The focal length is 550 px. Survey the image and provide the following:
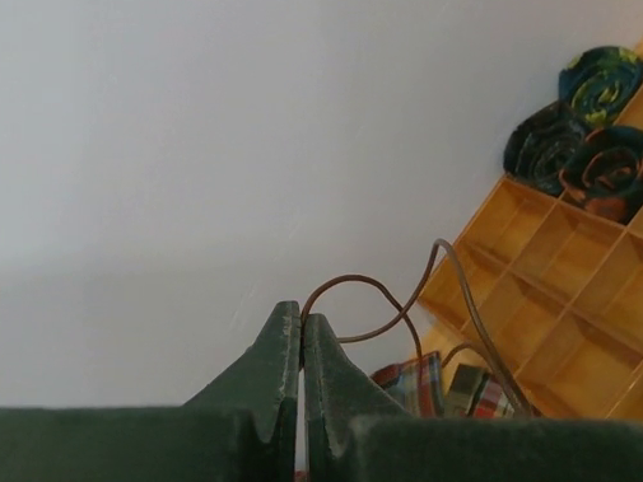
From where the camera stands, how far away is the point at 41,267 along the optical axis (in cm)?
48.3

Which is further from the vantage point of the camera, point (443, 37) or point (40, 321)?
point (443, 37)

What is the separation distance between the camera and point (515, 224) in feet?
2.042

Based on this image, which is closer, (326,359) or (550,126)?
(326,359)

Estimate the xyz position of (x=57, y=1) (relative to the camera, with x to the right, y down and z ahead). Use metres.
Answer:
(-0.203, -0.184, 0.417)

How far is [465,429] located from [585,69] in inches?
26.09

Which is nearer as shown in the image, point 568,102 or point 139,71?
point 139,71

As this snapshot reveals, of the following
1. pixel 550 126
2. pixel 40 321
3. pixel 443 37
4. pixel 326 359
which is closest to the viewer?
pixel 326 359

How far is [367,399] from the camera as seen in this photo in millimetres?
84

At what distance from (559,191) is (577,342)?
0.502 ft

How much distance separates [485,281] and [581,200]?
14.3 cm

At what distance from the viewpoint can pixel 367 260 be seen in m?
0.616

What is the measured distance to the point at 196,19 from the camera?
45.9 centimetres

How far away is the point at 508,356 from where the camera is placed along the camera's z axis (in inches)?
22.40

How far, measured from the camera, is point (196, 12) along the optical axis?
1.500 ft

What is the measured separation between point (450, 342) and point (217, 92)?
1.261 ft

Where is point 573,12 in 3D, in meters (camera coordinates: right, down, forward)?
(0.270, -0.246, 0.597)

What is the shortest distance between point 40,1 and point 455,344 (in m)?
0.528

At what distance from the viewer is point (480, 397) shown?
22.38 inches

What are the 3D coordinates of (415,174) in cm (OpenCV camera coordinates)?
(10.1, -7.1, 59.9)

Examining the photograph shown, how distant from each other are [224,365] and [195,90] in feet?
0.951

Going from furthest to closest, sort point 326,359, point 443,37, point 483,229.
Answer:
1. point 483,229
2. point 443,37
3. point 326,359

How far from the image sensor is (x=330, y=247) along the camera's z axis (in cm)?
59.2
